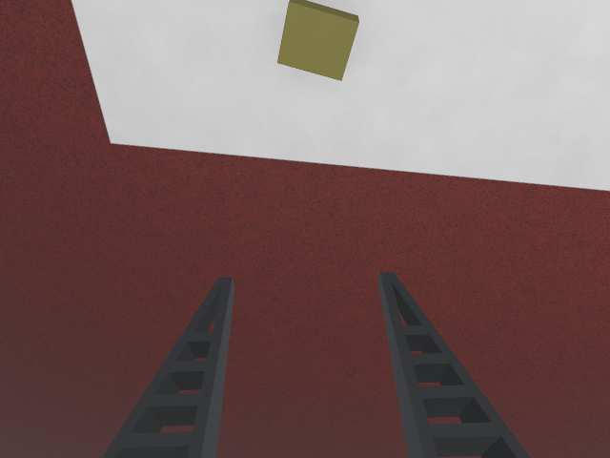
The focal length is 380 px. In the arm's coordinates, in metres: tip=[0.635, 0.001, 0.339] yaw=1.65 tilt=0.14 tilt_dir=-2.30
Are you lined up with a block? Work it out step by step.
Block: at (317, 38)
Spot straight below the gripper: (329, 52)
Offset right in the picture: about -0.011 m
Offset up in the picture: about 0.012 m
Picture right, in the arm's axes = (cos(yaw), sin(yaw)) = (cos(1.65), sin(1.65)) = (-0.079, 0.997)
Picture up, in the arm's axes = (-sin(yaw), cos(yaw)) = (-0.997, -0.079)
Move = offset right * picture right + offset up * picture up = -0.011 * (-0.079, 0.997) + 0.012 * (-0.997, -0.079) = (-0.011, -0.012) m
Goal = tip + move = (0.635, 0.001) + (-0.011, -0.012) = (0.624, -0.011) m
Distance to move = sqrt((-0.011)^2 + (-0.012)^2) = 0.016 m
Lined up (within 0.02 m)? 0.016 < 0.02, so yes
